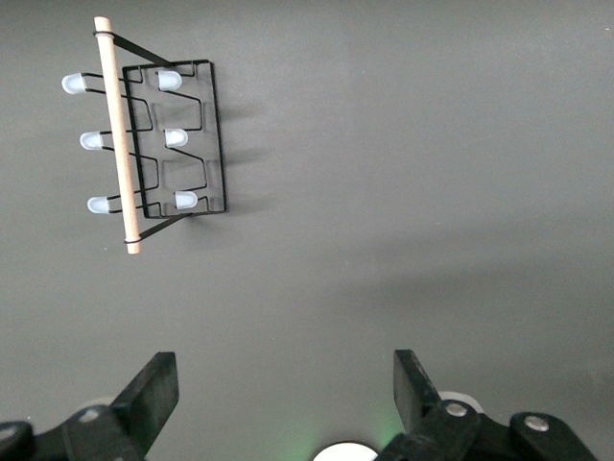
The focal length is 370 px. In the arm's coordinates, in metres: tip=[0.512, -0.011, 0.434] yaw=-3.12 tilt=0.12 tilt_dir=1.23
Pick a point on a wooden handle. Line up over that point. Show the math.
Wooden handle: pixel (103, 24)
Spot straight below the gripper: (314, 219)
Gap right in the picture ≈ -0.188 m
Gap up in the picture ≈ 0.224 m
Picture right, in the arm's axes = (cos(yaw), sin(yaw)) = (cos(-3.12), sin(-3.12)) = (-1.000, -0.022)
Picture up, in the arm's axes = (-sin(yaw), cos(yaw)) = (0.022, -1.000)
Move = gap right · picture right + gap up · picture up = -0.188 · (-1.000, -0.022) + 0.224 · (0.022, -1.000) = (0.193, -0.220) m
Target = tip + move = (0.512, -0.011) + (0.193, -0.220) = (0.705, -0.231) m
Length of the move = √(0.193² + (-0.220)²) = 0.293 m
Lined up to begin with (within 0.02 m)? 0.293 ≥ 0.02, so no
